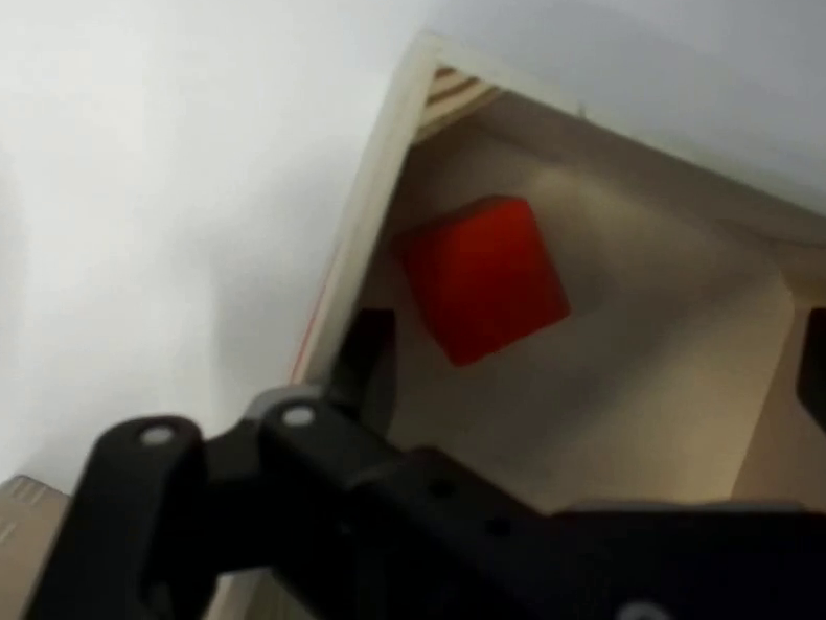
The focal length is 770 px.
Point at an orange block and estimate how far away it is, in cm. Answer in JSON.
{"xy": [491, 280], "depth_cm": 18.2}
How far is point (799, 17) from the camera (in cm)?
20.9
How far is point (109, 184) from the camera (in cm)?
18.3
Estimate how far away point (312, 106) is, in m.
0.189
